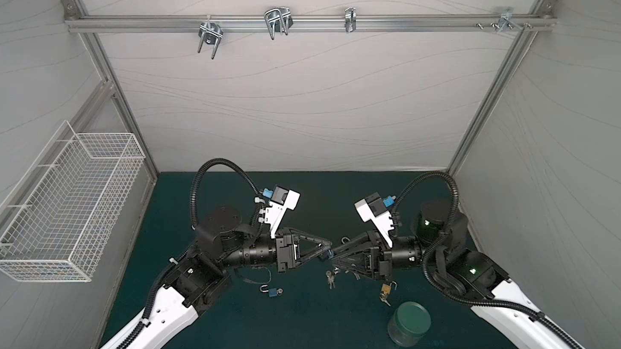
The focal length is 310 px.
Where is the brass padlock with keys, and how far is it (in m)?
(386, 290), 0.926 m
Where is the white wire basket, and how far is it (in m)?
(58, 222), 0.697 m
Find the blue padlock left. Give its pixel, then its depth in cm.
(273, 292), 91.7 cm
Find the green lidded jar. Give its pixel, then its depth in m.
(410, 321), 0.767 m
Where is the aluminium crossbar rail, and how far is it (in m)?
(490, 21), 0.813 m
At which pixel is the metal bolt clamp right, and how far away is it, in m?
(506, 20), 0.784 m
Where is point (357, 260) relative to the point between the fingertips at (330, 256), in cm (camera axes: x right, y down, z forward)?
5.4, 1.0, 1.3
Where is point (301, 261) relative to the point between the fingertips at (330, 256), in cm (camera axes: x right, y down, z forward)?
-5.5, 0.2, -3.6
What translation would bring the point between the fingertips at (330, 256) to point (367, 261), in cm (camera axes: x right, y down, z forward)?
6.4, 0.3, -2.9
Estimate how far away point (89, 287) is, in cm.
84.4
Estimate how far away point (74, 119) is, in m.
0.809
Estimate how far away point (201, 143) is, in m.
1.149
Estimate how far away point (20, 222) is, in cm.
61.1
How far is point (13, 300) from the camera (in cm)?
61.6
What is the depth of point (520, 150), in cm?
91.5
